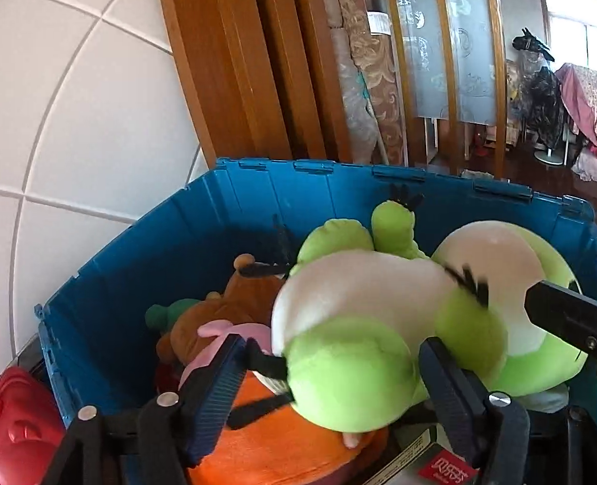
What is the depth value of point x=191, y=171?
About 68.6 cm
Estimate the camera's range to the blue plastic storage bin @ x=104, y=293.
About 35.1 cm
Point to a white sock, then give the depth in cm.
Not in frame
